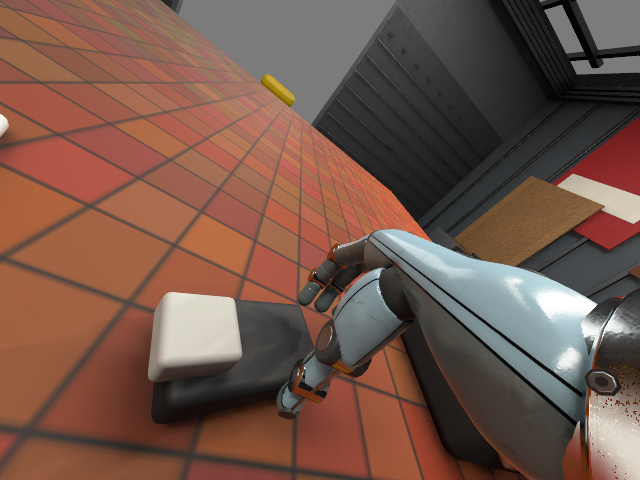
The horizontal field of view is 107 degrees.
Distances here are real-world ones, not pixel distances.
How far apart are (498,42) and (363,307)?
5.83 m

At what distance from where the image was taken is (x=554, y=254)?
125.88 inches

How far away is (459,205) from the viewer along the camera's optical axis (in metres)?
4.92

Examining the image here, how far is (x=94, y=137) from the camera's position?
0.959 ft

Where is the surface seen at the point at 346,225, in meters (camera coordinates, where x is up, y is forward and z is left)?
(0.042, 0.683, -0.076)

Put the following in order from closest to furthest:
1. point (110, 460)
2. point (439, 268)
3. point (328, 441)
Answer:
point (439, 268), point (110, 460), point (328, 441)

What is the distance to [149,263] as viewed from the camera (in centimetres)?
22.2

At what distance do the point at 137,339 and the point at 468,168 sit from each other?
612.9 cm

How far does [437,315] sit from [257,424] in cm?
18.7

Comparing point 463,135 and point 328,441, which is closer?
point 328,441

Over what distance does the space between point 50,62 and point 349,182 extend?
103.6cm

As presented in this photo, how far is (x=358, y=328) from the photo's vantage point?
10.7cm

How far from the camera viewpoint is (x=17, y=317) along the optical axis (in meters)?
0.14

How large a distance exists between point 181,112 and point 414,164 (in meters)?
5.16

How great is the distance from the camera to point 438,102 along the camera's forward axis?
4.35 metres

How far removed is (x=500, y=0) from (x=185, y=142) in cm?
539.8

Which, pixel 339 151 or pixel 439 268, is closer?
pixel 439 268

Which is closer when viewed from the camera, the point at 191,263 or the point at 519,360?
the point at 519,360

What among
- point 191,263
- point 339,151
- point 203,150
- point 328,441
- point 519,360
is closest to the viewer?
point 519,360

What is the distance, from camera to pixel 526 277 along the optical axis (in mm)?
62

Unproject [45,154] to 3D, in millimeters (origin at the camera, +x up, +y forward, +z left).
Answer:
(84, 233, 270)

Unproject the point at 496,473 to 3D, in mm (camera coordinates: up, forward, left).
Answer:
(-321, 326, -242)

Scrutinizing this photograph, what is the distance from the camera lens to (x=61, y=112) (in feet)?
0.94
